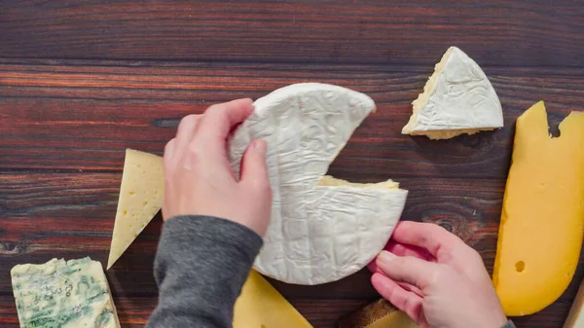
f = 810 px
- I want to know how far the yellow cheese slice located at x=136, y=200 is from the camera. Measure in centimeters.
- The estimated depth of the yellow cheese slice located at x=136, y=200 from the camera is 66.6 cm.
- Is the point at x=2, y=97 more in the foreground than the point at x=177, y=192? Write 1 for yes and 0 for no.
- 0
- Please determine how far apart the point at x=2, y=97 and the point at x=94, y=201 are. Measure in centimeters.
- A string stretched from the point at x=2, y=97 to the point at x=94, y=201 would measure 11.5 cm.
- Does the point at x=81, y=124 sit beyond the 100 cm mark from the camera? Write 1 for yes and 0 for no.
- 0
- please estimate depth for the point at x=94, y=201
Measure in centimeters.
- From the lens, the point at x=94, y=201 is about 68.0 cm away.
